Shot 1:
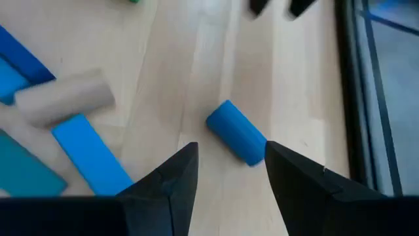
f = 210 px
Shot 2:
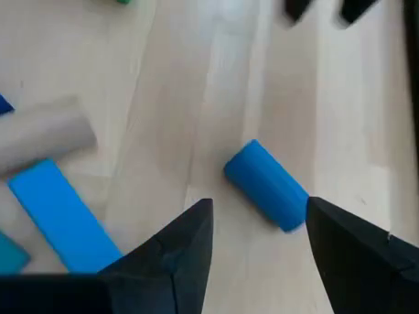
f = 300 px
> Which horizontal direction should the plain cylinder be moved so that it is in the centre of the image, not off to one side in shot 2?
Right.
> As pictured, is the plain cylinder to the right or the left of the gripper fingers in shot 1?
Left.
